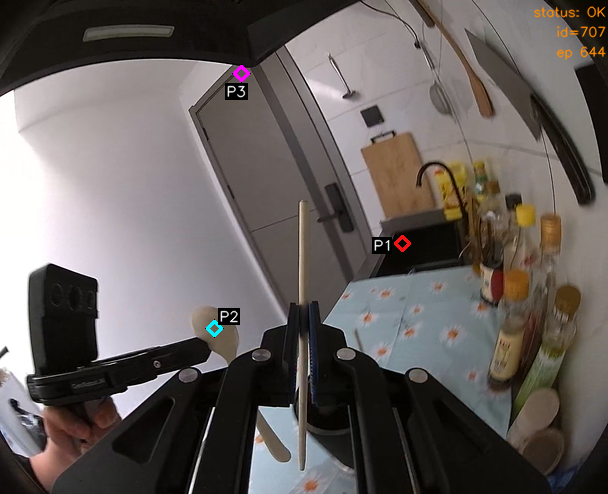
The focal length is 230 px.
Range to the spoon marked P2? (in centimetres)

16.1 centimetres

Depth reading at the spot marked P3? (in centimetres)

109.9 centimetres

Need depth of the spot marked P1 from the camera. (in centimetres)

91.1 centimetres

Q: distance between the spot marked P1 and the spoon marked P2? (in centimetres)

90.0 centimetres

